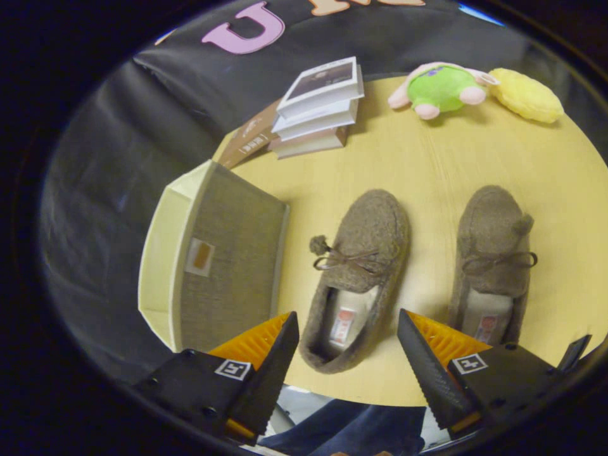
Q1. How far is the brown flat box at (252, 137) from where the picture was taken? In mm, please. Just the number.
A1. 459

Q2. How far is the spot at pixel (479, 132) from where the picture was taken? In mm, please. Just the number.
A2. 219

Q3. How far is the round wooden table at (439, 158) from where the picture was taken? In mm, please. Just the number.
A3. 248

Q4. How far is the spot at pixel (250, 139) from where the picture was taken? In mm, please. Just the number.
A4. 460

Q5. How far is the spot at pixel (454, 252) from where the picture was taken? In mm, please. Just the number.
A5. 196

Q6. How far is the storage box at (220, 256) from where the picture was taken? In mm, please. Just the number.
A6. 250

